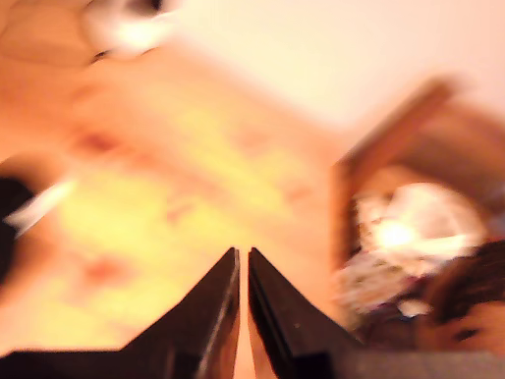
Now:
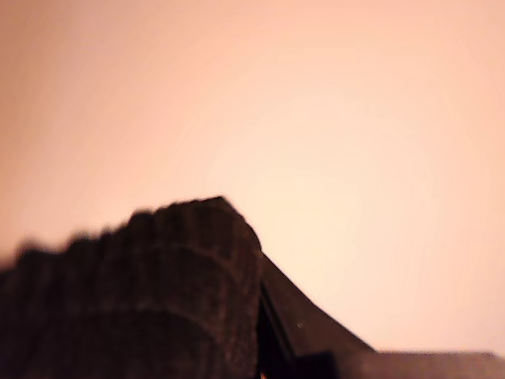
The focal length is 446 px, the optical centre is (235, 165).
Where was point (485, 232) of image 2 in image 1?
out of view
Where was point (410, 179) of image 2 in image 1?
out of view
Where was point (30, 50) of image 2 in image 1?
out of view
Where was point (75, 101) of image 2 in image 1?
out of view
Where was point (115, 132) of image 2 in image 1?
out of view
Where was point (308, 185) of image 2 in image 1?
out of view
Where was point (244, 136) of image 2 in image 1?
out of view
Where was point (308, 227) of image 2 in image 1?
out of view
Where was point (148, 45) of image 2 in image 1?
out of view
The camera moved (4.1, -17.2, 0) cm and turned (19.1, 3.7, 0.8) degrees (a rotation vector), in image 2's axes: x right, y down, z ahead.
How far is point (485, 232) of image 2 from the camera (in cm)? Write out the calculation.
In image 1: out of view, so can't triangulate
Depth ≈ 54.4 cm
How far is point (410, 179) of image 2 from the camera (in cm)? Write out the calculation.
In image 1: out of view, so can't triangulate
Depth ≈ 52.0 cm
